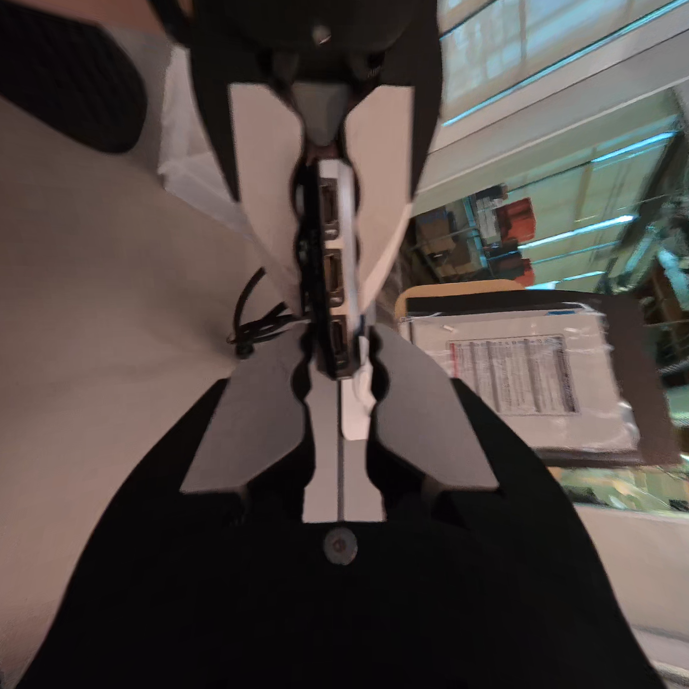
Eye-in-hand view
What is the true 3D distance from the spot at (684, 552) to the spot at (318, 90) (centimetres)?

444.6

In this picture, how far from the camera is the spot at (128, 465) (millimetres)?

257

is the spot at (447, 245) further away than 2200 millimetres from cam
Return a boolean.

true

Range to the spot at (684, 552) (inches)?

103.2

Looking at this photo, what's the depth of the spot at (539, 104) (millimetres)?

2665

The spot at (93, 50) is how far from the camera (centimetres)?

26.5

